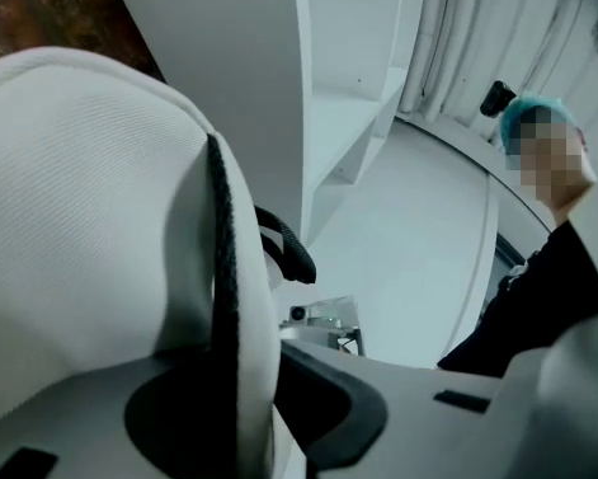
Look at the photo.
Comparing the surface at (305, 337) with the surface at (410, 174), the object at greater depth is the surface at (410, 174).
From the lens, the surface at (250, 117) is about 0.20 meters away.
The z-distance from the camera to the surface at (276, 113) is 0.18 meters.
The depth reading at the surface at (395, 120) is 1.39 meters.
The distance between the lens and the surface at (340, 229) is 0.97 meters.
